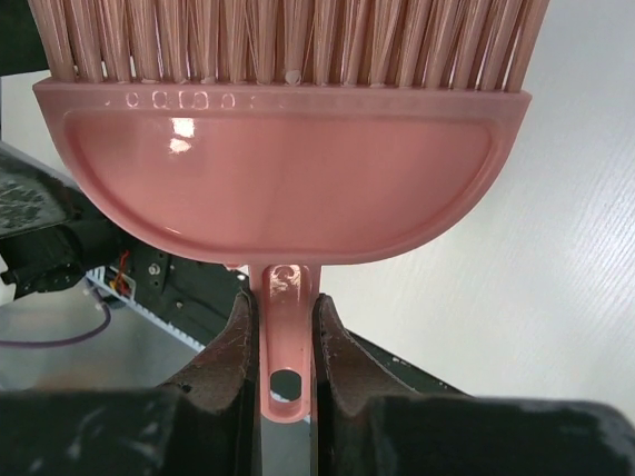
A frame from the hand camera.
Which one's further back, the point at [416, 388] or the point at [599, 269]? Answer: The point at [416, 388]
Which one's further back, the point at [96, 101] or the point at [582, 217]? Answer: The point at [582, 217]
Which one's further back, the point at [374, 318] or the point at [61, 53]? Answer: The point at [374, 318]
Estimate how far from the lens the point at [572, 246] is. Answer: ~33.6 centimeters
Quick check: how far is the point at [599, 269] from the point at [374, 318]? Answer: ~19.1 centimeters
